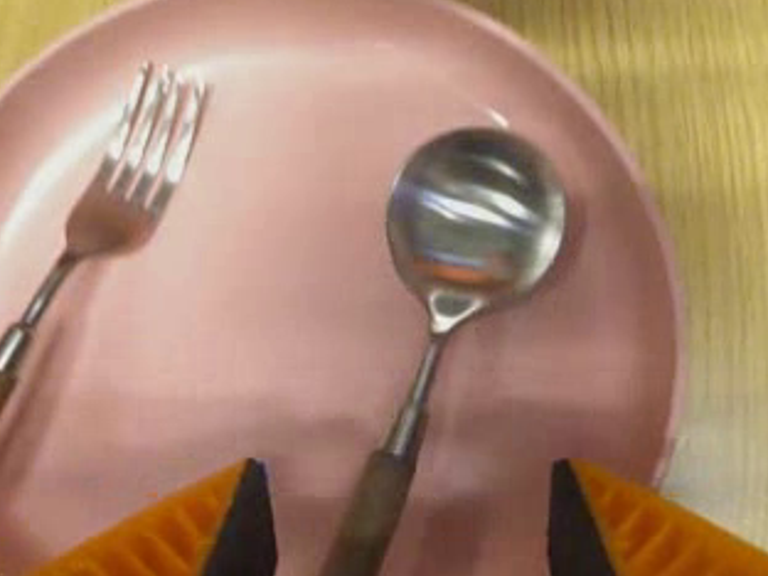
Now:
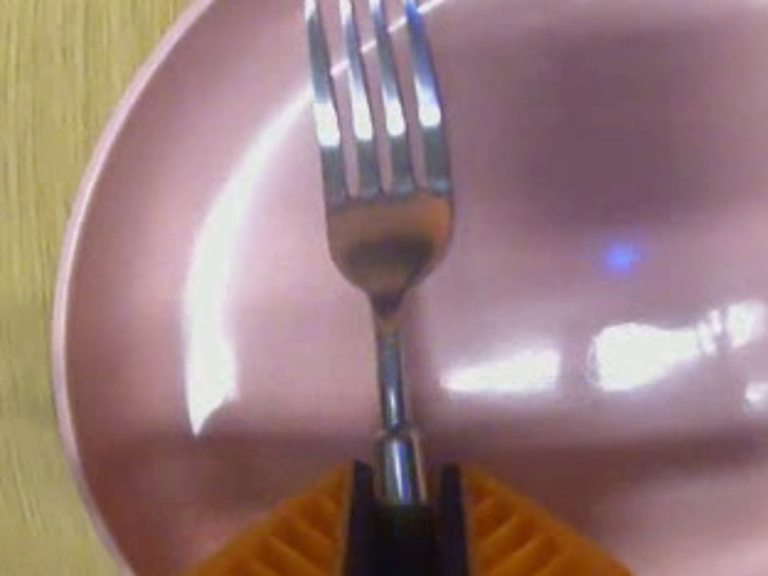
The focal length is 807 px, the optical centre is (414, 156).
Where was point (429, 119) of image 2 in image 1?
[177, 173]
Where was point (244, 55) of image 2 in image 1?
[58, 102]
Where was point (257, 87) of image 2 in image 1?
[64, 124]
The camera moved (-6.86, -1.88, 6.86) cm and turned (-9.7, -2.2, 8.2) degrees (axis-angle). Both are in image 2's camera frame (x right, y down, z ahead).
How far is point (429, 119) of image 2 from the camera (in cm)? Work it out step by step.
Same point in image 1: (177, 173)
Lens distortion: too large to triangulate
Depth: about 15.7 cm
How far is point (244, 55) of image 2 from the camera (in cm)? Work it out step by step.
Same point in image 1: (58, 102)
Lens distortion: too large to triangulate
Depth: about 15.4 cm
